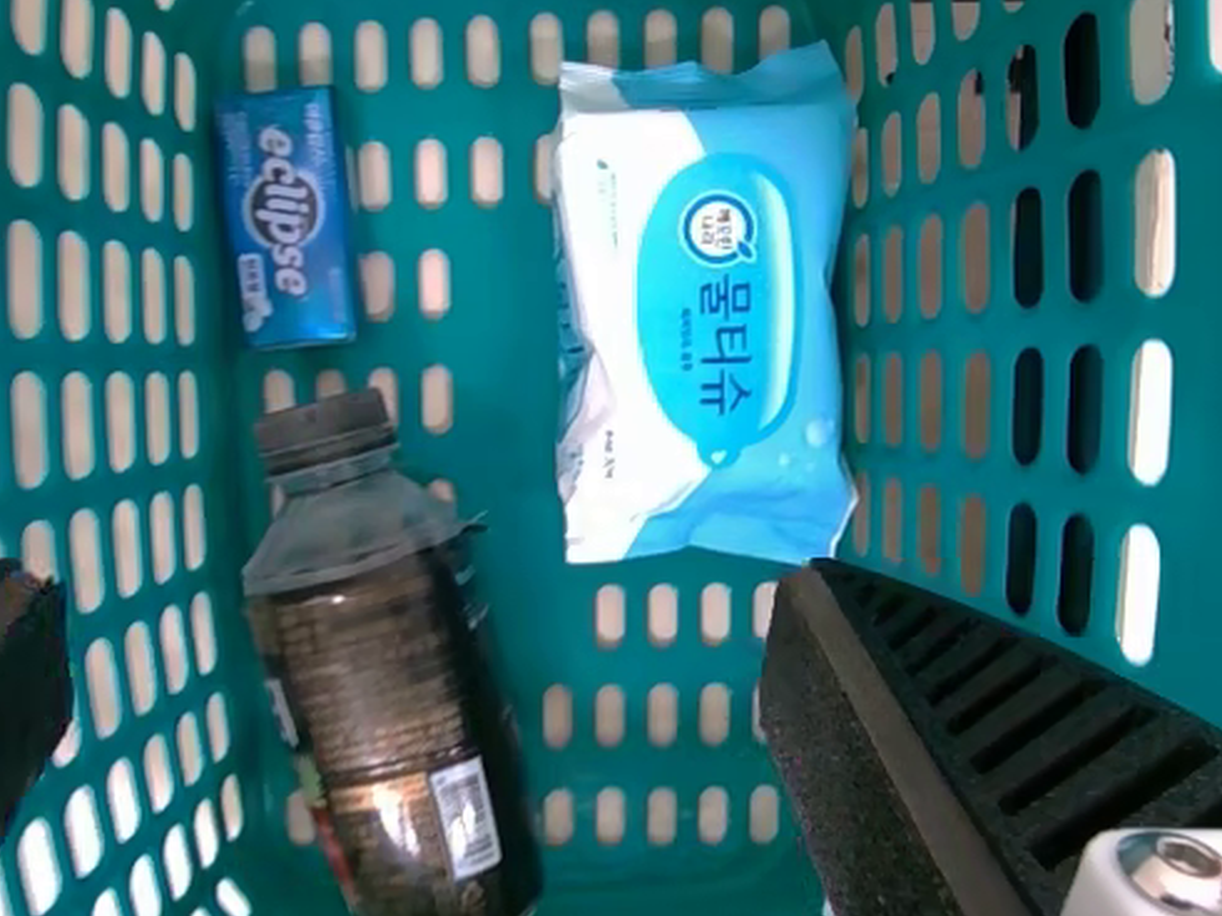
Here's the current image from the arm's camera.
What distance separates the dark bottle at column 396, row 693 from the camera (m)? Approximately 0.269 metres.
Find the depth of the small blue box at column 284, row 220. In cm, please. Approximately 29.8 centimetres.
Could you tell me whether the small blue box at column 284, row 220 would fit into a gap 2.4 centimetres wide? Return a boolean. False
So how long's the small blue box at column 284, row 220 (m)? Approximately 0.077 metres.
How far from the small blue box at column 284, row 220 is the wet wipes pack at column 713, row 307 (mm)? Approximately 132 millimetres.
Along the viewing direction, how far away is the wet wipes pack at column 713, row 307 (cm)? Approximately 26.5 centimetres.
